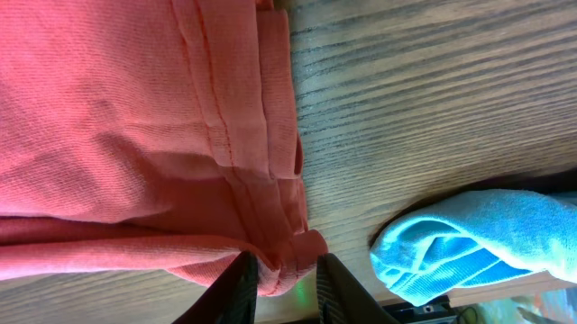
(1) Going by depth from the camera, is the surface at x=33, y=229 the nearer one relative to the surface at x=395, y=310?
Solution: yes
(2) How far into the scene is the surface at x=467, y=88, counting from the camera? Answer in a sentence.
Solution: By my estimate, the surface at x=467, y=88 is 10.4 cm from the camera.
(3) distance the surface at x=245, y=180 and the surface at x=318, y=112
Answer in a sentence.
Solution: distance from the surface at x=245, y=180 to the surface at x=318, y=112 is roughly 3.5 cm
